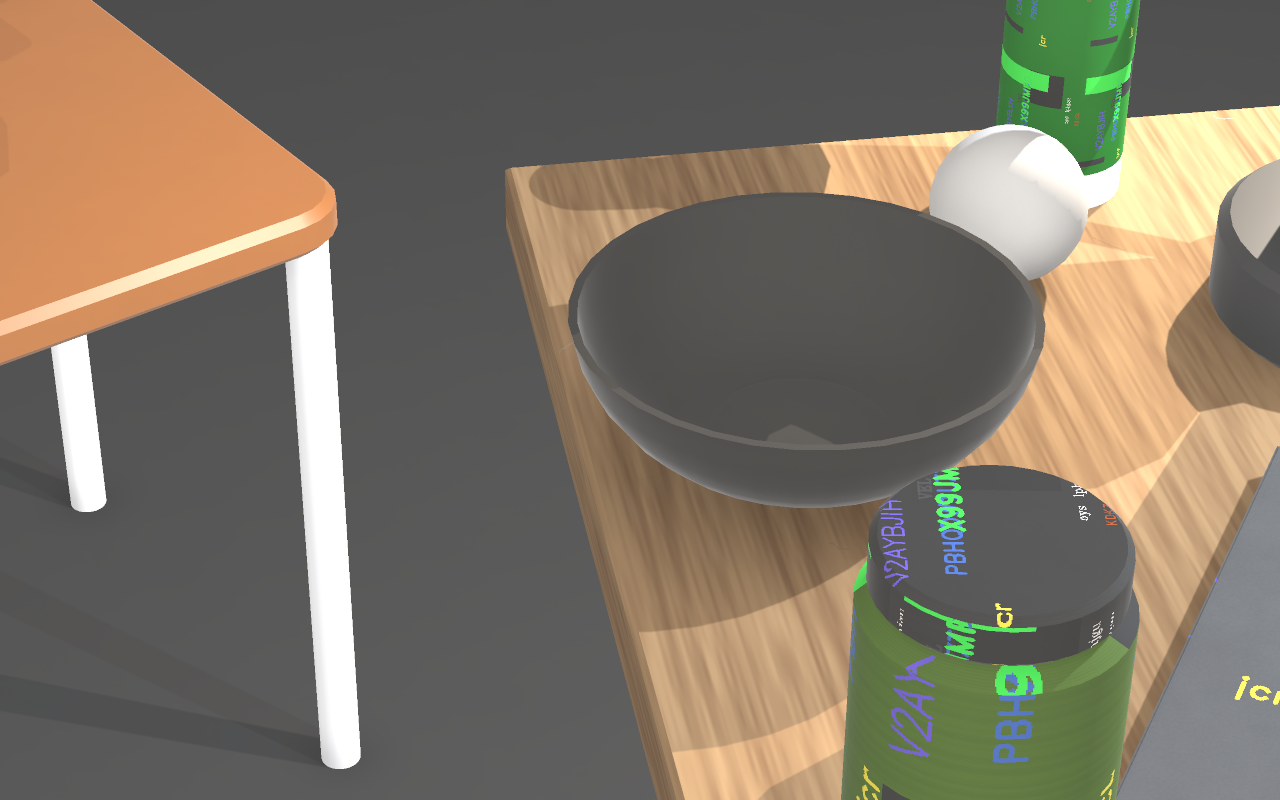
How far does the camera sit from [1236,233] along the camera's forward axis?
40.01 inches

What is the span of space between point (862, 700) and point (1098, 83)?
0.42 metres

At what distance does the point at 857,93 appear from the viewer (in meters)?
2.91

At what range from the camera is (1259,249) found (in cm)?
100.7

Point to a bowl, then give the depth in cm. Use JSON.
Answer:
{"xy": [805, 344], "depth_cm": 100.5}

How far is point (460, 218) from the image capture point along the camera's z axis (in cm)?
270.2

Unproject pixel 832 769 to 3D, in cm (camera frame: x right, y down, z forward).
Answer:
(5.5, 10.6, 83.7)

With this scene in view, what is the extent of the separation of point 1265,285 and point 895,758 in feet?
1.14

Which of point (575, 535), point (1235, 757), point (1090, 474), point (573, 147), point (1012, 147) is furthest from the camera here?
point (573, 147)

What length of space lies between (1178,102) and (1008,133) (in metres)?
1.92

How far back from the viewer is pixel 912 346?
3.262 ft

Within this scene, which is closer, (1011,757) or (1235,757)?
(1011,757)

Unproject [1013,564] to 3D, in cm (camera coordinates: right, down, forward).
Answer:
(8.9, 3.9, 69.2)

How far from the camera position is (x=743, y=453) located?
886 millimetres

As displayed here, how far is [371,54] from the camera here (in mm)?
2969

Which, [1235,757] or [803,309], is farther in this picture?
[803,309]

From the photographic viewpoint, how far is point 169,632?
2198 mm

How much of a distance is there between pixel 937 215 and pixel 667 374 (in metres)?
0.12
